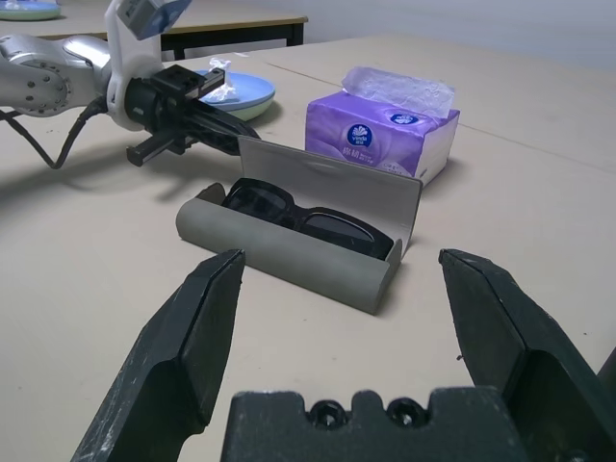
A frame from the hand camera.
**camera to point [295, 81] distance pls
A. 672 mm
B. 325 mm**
A

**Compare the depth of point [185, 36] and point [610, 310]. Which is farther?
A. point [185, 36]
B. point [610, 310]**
A

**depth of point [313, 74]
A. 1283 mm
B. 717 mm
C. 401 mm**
B

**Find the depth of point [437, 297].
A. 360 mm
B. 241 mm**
B

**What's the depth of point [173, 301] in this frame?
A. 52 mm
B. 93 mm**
B

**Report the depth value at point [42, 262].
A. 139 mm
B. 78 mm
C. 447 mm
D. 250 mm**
D

